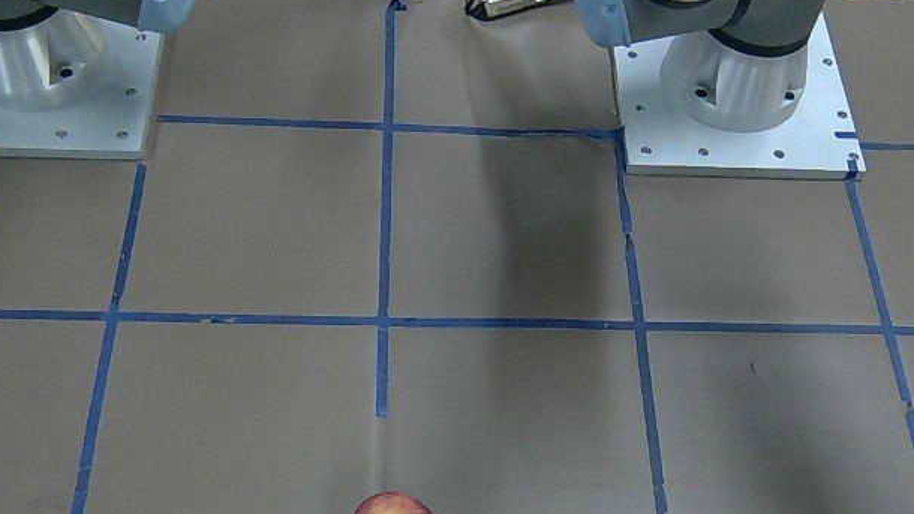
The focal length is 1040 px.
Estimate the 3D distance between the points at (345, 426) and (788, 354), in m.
0.42
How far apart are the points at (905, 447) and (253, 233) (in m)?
0.64
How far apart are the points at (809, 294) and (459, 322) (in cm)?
34.2
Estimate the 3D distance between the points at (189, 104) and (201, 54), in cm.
8.0
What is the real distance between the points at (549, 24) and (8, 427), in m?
0.71
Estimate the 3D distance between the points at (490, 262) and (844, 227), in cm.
36.1
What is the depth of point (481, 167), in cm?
107.2
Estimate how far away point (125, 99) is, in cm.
108.4
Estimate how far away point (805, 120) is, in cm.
110.1
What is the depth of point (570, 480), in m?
0.90
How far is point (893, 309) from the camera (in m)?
1.00
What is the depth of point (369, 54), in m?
1.14
